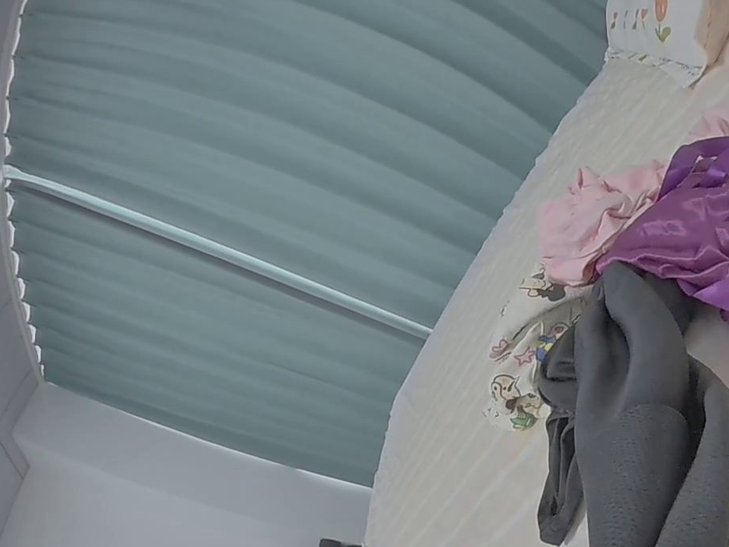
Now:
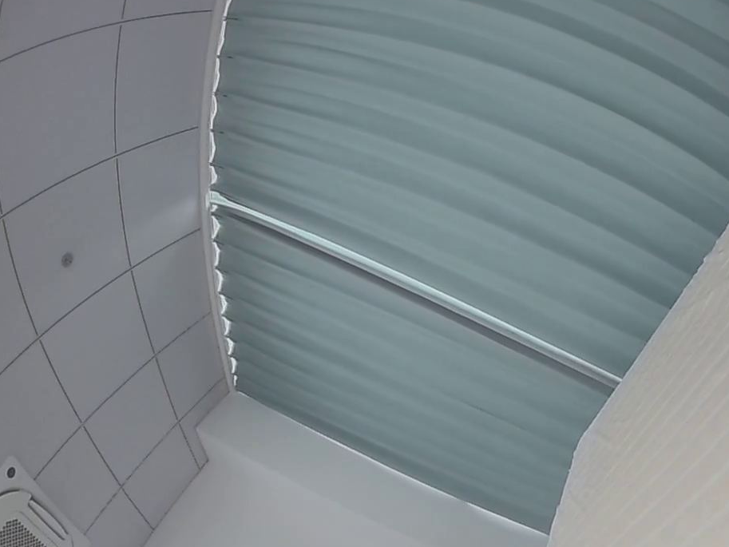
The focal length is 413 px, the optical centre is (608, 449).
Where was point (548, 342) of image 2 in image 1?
[357, 297]
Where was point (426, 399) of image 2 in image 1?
[237, 366]
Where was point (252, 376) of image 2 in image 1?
[58, 362]
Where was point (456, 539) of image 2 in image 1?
[289, 509]
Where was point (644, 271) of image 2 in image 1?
[451, 219]
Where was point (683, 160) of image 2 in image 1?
[492, 102]
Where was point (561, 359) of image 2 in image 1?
[372, 314]
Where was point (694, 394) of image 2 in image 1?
[469, 371]
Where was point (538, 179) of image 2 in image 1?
[334, 123]
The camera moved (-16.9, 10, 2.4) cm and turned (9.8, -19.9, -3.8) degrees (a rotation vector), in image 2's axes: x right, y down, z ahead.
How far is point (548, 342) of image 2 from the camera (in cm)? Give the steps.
Same point in image 1: (357, 297)
Lens distortion: too large to triangulate
Depth by eye ≈ 200.8 cm
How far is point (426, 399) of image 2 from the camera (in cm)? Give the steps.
Same point in image 1: (237, 366)
Lens distortion: too large to triangulate
Depth by eye ≈ 238.0 cm
